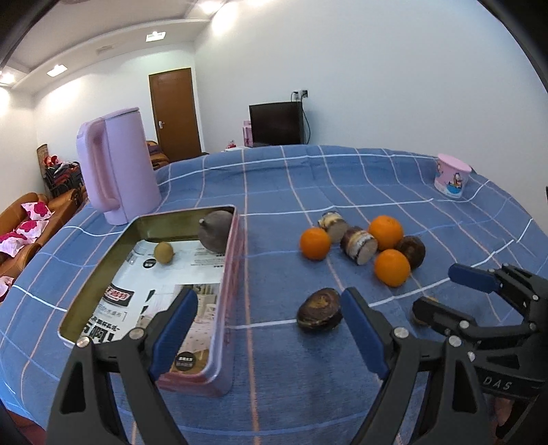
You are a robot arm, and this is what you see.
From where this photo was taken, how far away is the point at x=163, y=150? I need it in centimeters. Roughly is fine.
357 centimeters.

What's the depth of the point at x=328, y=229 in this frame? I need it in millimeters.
238 millimeters.

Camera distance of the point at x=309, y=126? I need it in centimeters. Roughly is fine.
159 centimeters.

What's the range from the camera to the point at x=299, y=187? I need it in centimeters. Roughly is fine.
40 centimeters.

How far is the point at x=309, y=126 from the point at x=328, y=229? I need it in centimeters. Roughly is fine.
166 centimeters.

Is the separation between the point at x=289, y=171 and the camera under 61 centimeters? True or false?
True.

